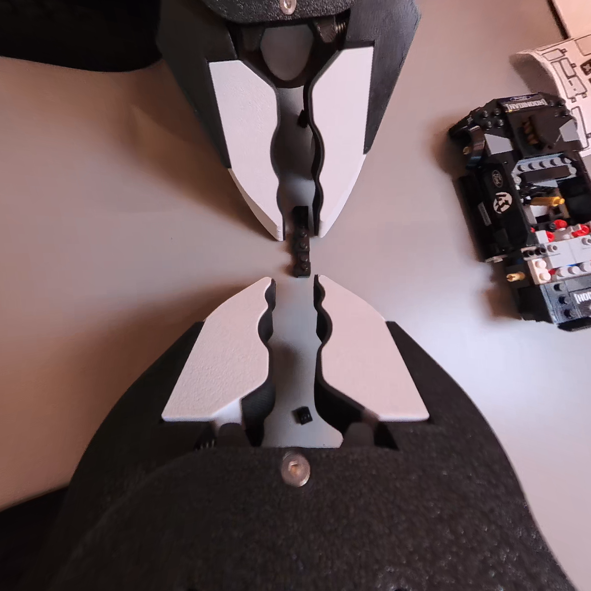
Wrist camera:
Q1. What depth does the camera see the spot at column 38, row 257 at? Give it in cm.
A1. 16.4 centimeters

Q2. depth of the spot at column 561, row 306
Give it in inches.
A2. 5.8 inches

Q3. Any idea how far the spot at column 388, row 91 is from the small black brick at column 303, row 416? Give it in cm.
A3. 17.5 centimeters

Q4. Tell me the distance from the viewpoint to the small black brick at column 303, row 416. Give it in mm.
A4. 152 millimeters

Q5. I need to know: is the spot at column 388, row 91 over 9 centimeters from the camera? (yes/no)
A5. yes

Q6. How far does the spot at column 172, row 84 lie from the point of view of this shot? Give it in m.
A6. 0.189 meters

